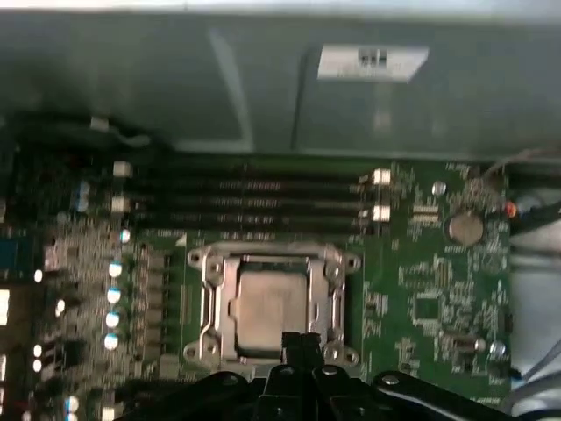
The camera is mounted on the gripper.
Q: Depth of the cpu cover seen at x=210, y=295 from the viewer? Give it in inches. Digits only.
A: 8.0
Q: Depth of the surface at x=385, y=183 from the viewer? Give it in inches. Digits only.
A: 7.7
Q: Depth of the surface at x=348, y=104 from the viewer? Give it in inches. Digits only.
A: 5.3
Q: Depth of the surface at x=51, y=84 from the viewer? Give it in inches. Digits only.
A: 5.2
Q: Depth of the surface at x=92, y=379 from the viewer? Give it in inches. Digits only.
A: 8.0
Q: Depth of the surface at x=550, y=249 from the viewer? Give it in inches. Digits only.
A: 8.9
